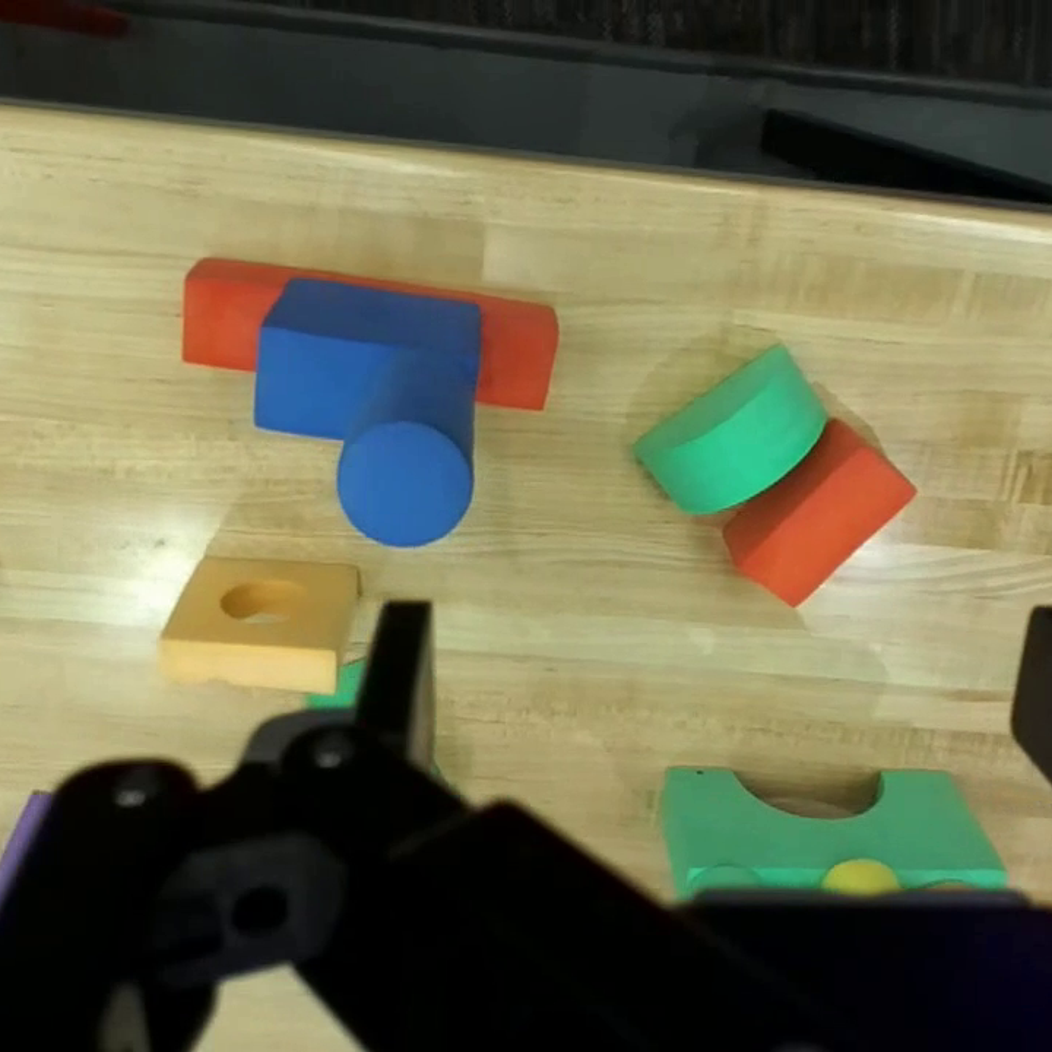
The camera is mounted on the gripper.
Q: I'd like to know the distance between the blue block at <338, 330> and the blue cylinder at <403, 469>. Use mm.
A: Around 90 mm.
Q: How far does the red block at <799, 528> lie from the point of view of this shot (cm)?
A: Around 46.9 cm.
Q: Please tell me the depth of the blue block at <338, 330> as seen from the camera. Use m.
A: Around 0.360 m.
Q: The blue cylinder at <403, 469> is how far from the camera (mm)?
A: Around 292 mm.
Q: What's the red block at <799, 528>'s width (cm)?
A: Around 4.4 cm.
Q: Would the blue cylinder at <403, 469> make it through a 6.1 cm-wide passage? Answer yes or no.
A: Yes.
